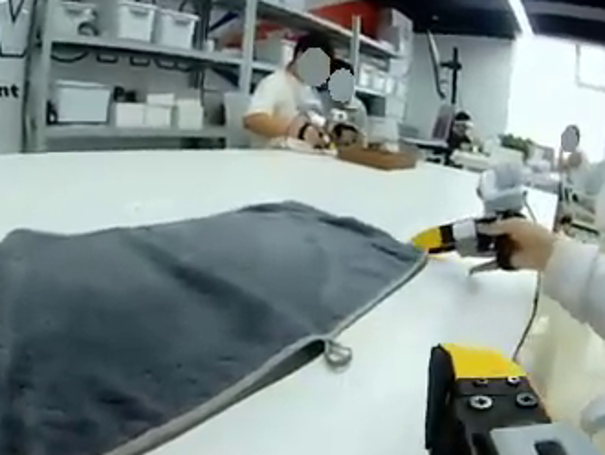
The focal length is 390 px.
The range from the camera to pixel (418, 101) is 20 feet.
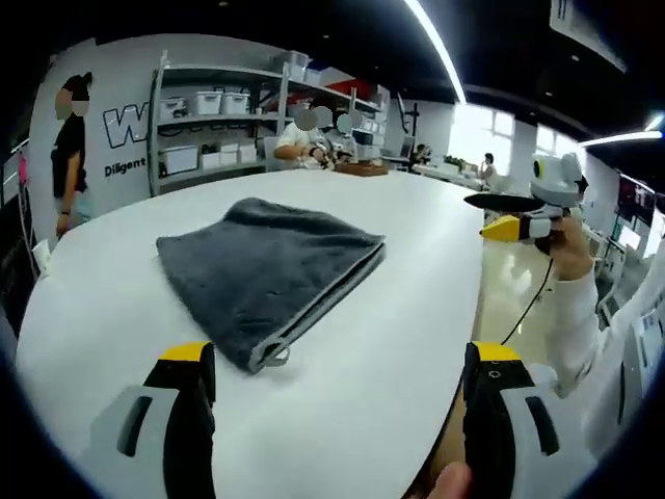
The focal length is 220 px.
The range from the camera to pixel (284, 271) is 1 foot.
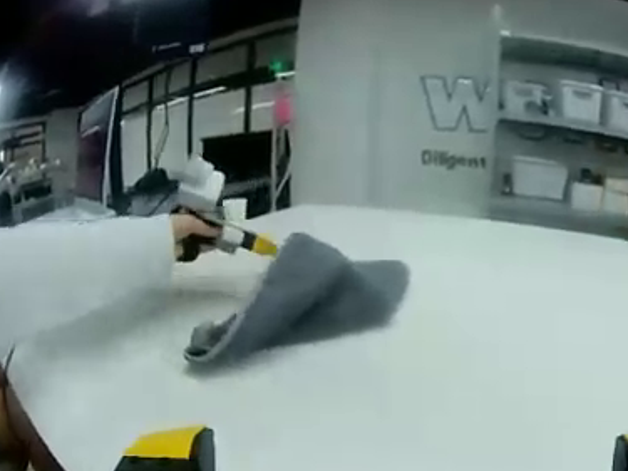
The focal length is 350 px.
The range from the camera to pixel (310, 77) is 9 feet.
